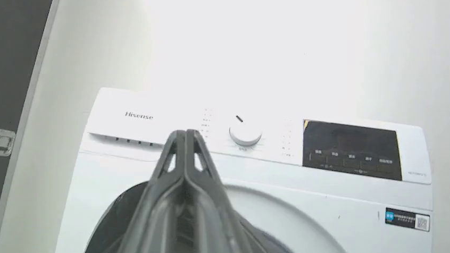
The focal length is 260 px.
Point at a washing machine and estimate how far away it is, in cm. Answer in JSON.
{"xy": [322, 177], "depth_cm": 40.8}
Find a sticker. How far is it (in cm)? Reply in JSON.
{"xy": [409, 220], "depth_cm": 38.1}
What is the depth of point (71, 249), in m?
0.435
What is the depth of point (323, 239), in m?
0.405
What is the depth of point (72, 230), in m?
0.442
